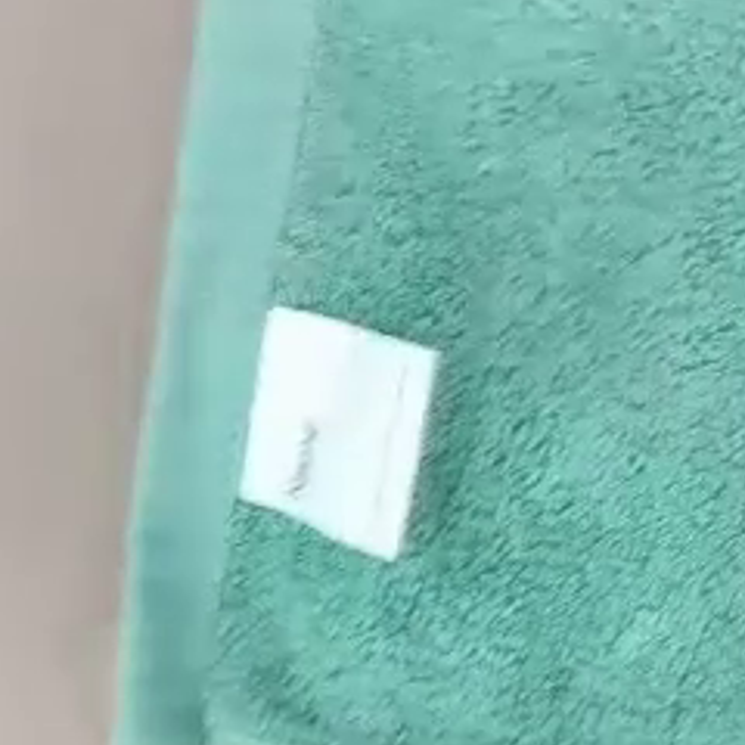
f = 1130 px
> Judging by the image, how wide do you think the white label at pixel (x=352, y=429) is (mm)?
I'd put it at 27 millimeters.
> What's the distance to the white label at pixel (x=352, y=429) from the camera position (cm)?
I'd say 17 centimeters.
